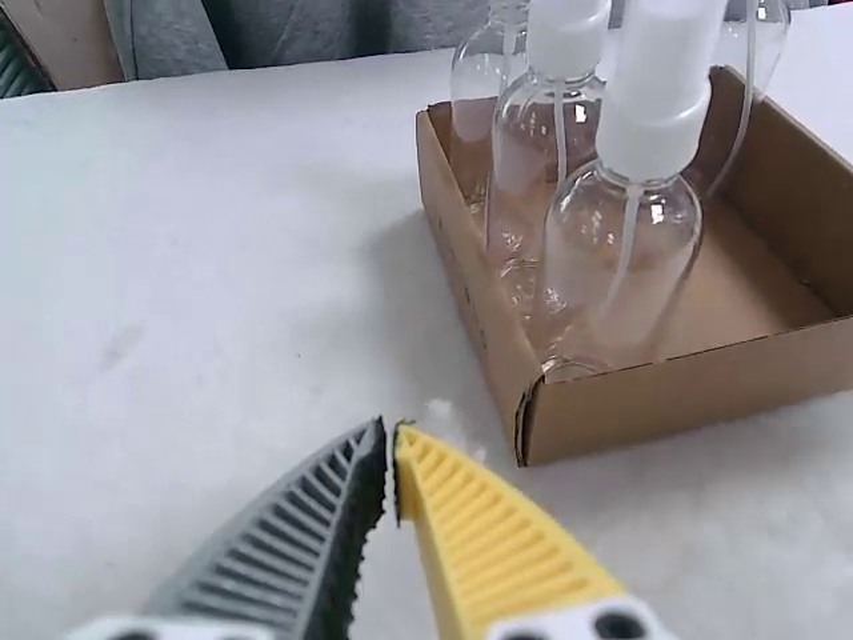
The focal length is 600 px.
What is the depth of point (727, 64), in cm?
27.2
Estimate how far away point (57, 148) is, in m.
0.389
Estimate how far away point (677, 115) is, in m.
0.131
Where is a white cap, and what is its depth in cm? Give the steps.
Location: (653, 94)
Edges: (612, 78), (709, 96)
Span in pixels = sqrt((709 - 612)^2 + (96 - 78)^2) = 99 px
Physical span: about 2.2 cm
Depth = focal length * physical span / span in pixels = 600 * 2.2 / 99 = 13.3 cm
